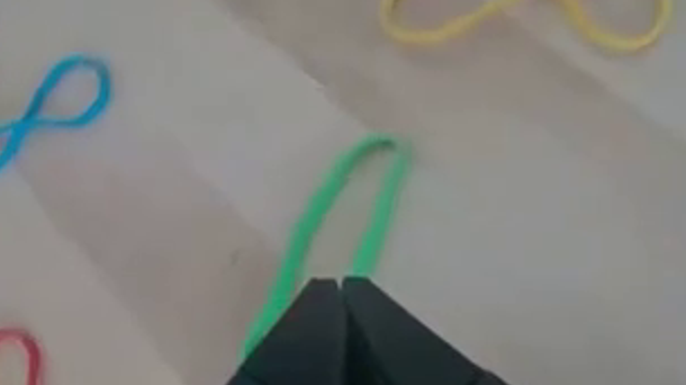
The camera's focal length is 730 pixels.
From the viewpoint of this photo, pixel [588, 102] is 20.2 centimetres away.
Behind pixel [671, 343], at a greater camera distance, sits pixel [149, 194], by 5.0 centimetres.
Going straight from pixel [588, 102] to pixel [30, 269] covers 18.3 centimetres.
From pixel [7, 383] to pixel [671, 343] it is 19.8 centimetres.
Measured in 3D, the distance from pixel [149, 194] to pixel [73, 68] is 6.0 centimetres.
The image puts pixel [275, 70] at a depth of 23.1 centimetres.
